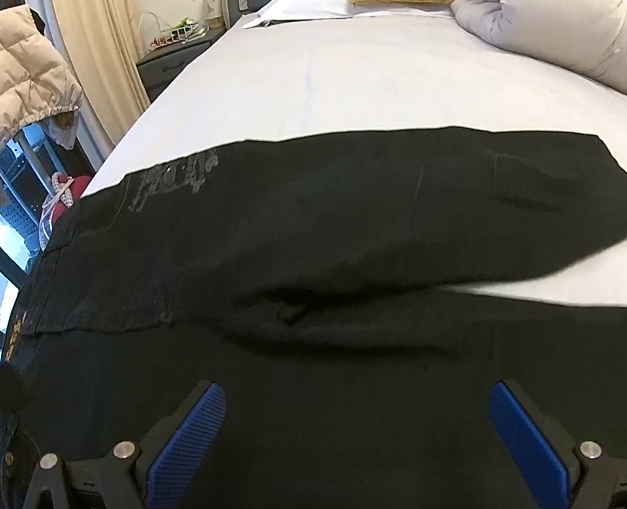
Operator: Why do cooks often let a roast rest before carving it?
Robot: So it keeps its juices
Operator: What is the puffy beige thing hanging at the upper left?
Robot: It looks like a quilted, padded jacket.
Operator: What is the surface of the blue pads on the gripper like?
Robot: Finely textured, with small ridges
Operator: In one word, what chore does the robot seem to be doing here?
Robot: Folding
Operator: distance from camera to the nightstand at (172, 56)?
Robot: 51.8 inches
